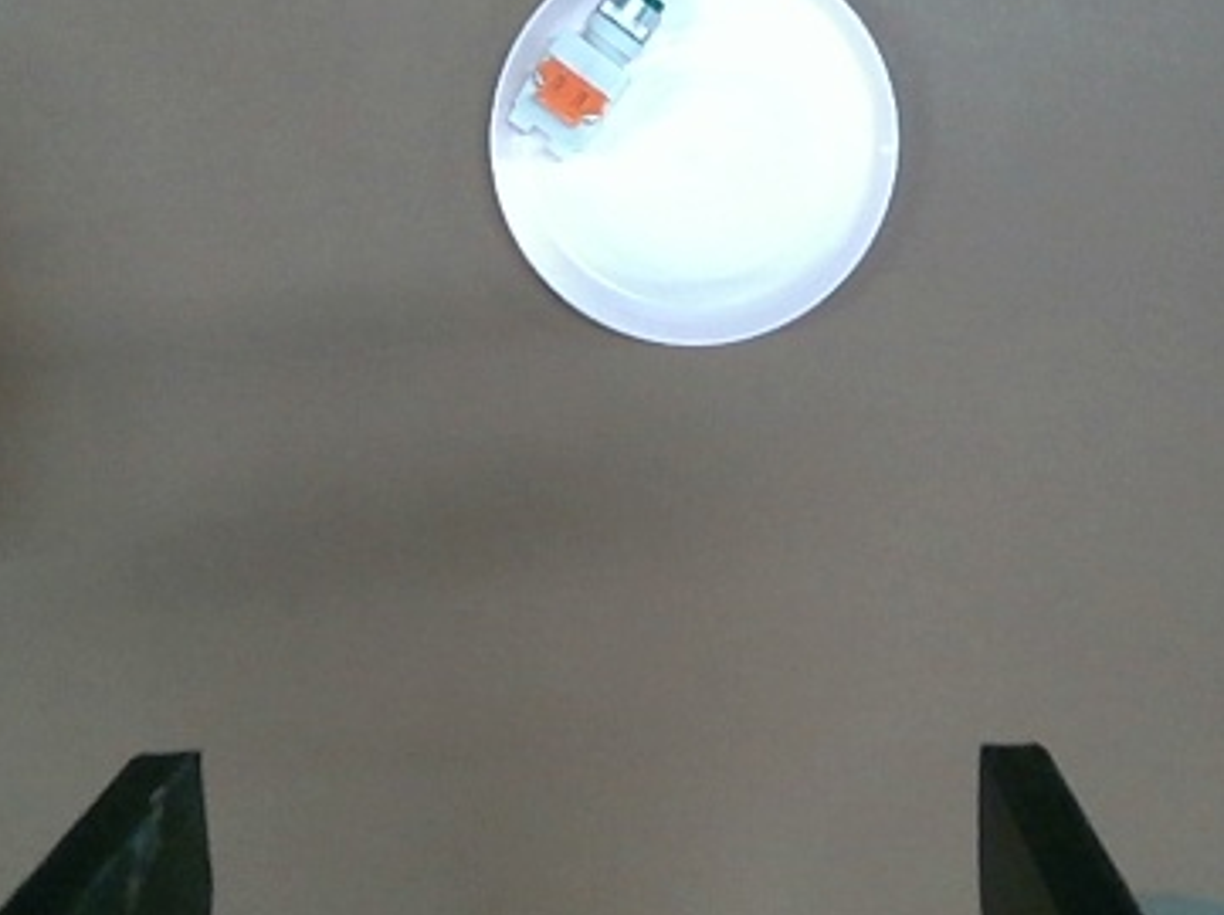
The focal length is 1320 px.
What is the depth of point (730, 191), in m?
0.607
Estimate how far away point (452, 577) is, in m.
0.637
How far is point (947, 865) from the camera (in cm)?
65.7
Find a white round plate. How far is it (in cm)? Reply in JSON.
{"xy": [740, 174], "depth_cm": 60.6}
